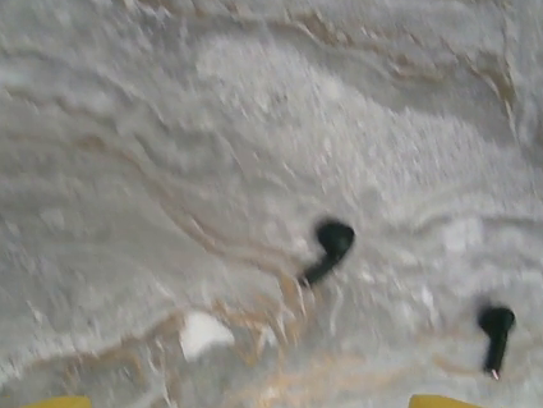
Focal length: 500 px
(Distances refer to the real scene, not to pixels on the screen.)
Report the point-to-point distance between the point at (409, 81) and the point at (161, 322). 0.167 metres
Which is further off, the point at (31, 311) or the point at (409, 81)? the point at (409, 81)
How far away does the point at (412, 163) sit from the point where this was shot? 0.246 metres
